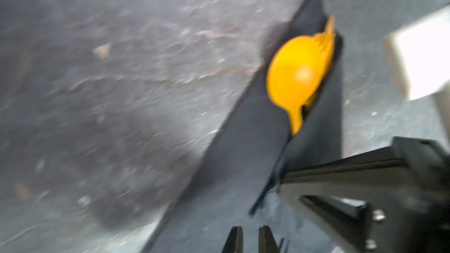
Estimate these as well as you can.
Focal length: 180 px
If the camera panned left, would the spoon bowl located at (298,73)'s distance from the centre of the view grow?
yes
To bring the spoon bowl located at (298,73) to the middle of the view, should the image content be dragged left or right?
left
